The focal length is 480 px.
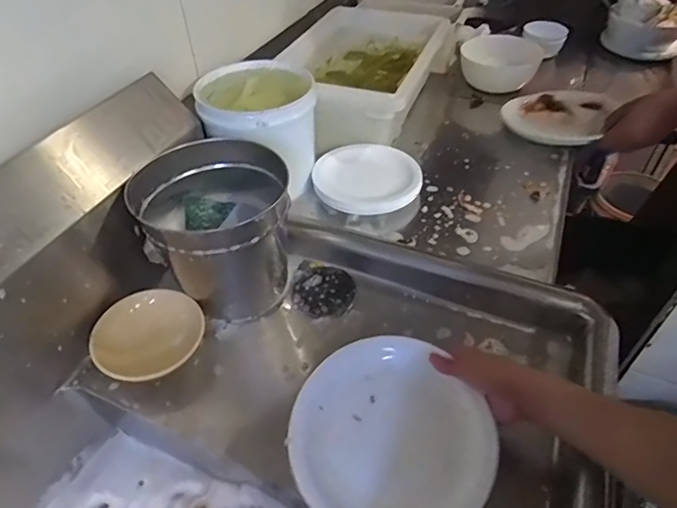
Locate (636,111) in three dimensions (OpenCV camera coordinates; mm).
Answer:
(512, -244, 817)

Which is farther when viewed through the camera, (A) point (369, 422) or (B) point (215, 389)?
(B) point (215, 389)

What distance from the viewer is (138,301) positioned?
656 mm

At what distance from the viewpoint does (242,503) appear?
0.634 metres

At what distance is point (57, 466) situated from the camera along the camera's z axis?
679mm

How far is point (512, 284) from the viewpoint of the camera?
2.204 feet

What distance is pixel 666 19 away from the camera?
1150 mm

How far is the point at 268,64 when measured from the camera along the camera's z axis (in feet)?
2.652

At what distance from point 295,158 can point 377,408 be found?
42.8 centimetres

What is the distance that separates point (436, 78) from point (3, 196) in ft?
3.018

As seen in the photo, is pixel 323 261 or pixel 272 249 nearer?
pixel 272 249

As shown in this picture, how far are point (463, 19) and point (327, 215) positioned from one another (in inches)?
37.06

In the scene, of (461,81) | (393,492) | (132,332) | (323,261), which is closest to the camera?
(393,492)

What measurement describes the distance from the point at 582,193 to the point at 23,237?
130.6 cm

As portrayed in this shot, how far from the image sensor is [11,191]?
55.0 centimetres

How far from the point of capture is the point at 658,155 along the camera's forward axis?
4.888ft

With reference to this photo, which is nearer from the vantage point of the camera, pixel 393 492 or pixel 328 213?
pixel 393 492

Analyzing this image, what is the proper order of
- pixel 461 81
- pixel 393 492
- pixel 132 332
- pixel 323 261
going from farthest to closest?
pixel 461 81, pixel 323 261, pixel 132 332, pixel 393 492

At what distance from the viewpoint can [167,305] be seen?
66.0 cm

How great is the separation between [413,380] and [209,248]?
0.295 m

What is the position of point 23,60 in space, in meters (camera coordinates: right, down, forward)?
(-0.489, -0.301, 0.739)

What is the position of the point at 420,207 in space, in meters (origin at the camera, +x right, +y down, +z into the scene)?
(0.138, -0.079, 0.803)

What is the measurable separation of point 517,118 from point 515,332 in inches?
18.48
